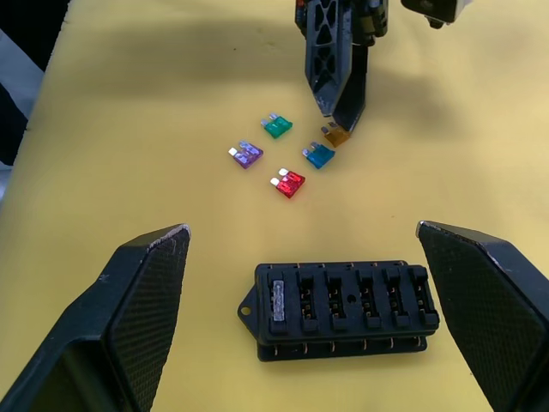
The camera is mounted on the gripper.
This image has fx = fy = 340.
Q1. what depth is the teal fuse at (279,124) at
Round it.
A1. Approximately 0.24 meters.

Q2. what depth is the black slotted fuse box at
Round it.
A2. Approximately 0.17 meters.

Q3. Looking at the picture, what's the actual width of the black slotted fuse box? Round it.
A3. Approximately 0.05 meters.

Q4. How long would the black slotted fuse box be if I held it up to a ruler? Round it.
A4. Approximately 0.10 meters.

